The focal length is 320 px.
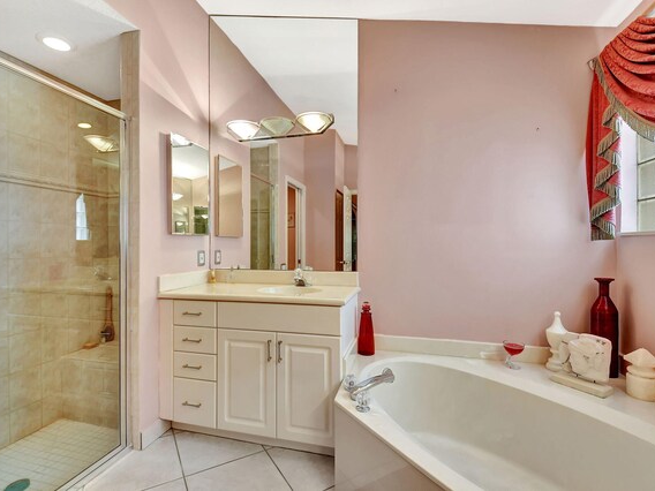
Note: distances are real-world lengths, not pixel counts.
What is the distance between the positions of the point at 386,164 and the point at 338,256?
0.68 meters

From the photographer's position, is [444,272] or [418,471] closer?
[418,471]

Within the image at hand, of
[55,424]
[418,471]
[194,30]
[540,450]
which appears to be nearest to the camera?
[418,471]

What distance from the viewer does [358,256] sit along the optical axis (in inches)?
82.1

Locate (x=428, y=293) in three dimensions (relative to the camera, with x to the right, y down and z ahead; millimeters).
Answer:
(634, 301, 2013)

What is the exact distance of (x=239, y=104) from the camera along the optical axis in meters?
2.28

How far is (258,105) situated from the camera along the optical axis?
2245 mm

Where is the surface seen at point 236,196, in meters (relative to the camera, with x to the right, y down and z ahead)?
(-0.66, -0.36, 2.29)

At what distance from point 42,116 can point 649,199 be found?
3.28 metres

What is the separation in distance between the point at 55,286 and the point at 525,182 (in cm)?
282

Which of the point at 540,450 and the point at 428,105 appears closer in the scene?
the point at 540,450

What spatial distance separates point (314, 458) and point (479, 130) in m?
2.07

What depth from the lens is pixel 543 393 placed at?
150cm

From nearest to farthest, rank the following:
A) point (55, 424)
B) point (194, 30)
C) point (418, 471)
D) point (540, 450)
point (418, 471)
point (540, 450)
point (55, 424)
point (194, 30)

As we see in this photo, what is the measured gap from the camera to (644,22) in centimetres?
148

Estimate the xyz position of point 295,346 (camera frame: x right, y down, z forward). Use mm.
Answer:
(-166, 522, 1635)

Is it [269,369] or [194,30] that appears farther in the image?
[194,30]

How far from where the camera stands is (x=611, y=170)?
5.44 ft

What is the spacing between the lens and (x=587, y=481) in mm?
1306

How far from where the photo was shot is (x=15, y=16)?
1.48m

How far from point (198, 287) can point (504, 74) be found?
2299mm

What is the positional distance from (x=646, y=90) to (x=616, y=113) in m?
0.20

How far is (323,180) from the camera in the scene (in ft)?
7.10
